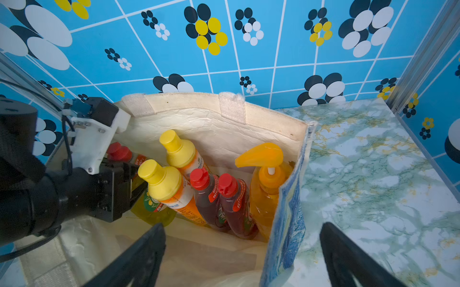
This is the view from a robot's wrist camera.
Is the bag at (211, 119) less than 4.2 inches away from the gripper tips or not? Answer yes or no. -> no
